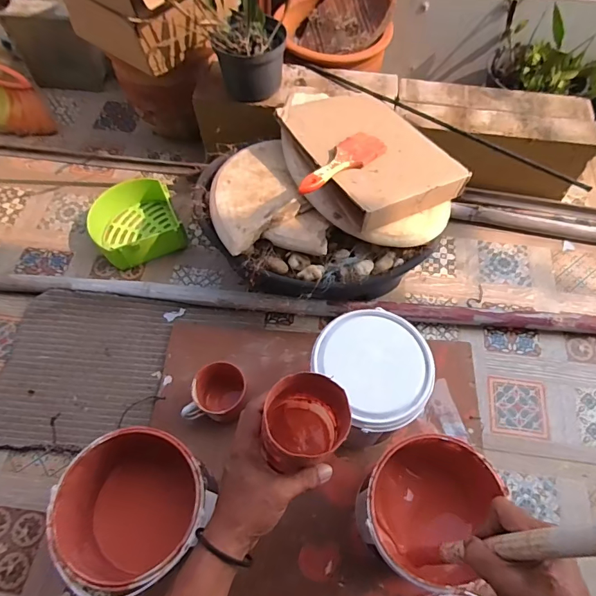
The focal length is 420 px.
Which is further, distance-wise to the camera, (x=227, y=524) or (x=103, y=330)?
(x=103, y=330)

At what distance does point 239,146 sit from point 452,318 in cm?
55.4

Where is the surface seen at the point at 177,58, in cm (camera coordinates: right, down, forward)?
(-24.2, -48.9, 89.3)

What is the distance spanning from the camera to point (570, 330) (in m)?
0.817

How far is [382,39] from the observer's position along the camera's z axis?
0.978 meters

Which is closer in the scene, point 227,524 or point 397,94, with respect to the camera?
point 227,524

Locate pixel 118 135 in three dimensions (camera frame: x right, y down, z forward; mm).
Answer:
(-458, -419, 1131)

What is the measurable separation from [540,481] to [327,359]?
0.453m

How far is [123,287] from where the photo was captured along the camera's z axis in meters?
0.885

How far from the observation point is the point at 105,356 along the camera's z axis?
32.61 inches

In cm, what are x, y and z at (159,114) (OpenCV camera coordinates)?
(-31.1, -41.6, 99.1)

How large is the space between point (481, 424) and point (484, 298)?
27.0 cm

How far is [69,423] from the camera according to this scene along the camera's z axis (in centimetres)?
77.1

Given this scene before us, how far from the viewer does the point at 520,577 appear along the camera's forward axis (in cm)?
36.0

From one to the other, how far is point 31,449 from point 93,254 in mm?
420

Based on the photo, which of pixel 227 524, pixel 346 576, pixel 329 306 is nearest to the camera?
pixel 227 524

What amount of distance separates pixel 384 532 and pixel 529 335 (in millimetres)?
497

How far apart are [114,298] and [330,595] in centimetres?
66.3

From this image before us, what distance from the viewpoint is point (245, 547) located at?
40.8 cm

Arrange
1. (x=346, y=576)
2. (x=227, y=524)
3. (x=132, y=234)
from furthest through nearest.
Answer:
(x=132, y=234) > (x=346, y=576) > (x=227, y=524)

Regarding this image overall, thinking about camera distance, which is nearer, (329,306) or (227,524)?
(227,524)

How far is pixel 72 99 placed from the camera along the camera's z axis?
3.962 feet

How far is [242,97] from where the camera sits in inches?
34.78
